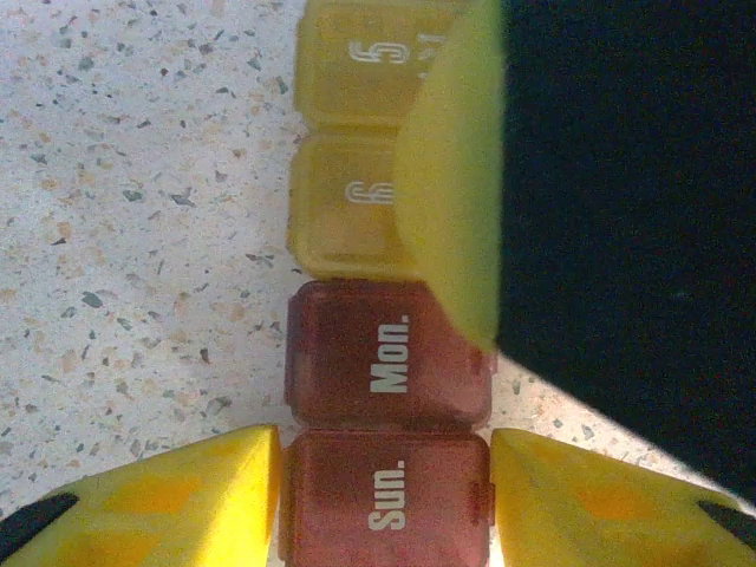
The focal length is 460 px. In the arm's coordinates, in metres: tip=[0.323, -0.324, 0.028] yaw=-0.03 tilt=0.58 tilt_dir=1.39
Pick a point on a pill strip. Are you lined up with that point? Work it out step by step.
Pill strip: at (356, 278)
Where the gripper would land: (384, 451)
Gap right in the picture ≈ -0.006 m
Gap up in the picture ≈ 0.035 m
Picture right, in the arm's axes = (cos(yaw), sin(yaw)) = (cos(-0.03), sin(-0.03)) = (1.000, -0.030)
Picture up, in the arm's axes = (-sin(yaw), cos(yaw)) = (0.030, 1.000)
Move = gap right · picture right + gap up · picture up = -0.006 · (1.000, -0.030) + 0.035 · (0.030, 1.000) = (-0.005, 0.035) m
Target = tip + move = (0.323, -0.324) + (-0.005, 0.035) = (0.318, -0.289) m
Length of the move = √((-0.005)² + 0.035²) = 0.035 m
Lined up (within 0.02 m)? 0.035 ≥ 0.02, so no
